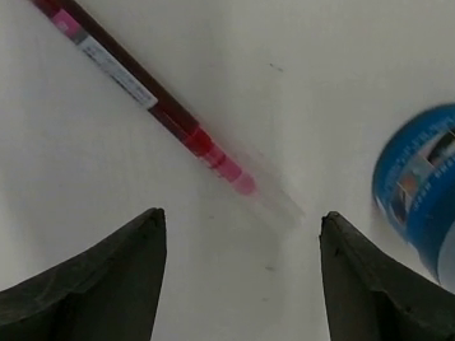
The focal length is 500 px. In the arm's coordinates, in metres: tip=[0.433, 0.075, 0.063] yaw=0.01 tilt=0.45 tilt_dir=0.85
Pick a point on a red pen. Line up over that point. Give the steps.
Red pen: pixel (129, 78)
Spot straight below the gripper: (209, 149)
Error right in the image ≈ -0.025 m
Error up in the image ≈ 0.031 m
Image right, in the arm's axes = (cos(yaw), sin(yaw)) = (cos(0.01), sin(0.01)) = (1.000, 0.010)
Image up, in the arm's axes = (-sin(yaw), cos(yaw)) = (-0.010, 1.000)
Move = error right × image right + error up × image up = -0.025 × (1.000, 0.010) + 0.031 × (-0.010, 1.000) = (-0.025, 0.031) m
Target = tip + move = (0.433, 0.075) + (-0.025, 0.031) = (0.408, 0.106) m
Distance to move = √((-0.025)² + 0.031²) = 0.040 m
Lined up already (within 0.02 m)? 0.040 ≥ 0.02, so no
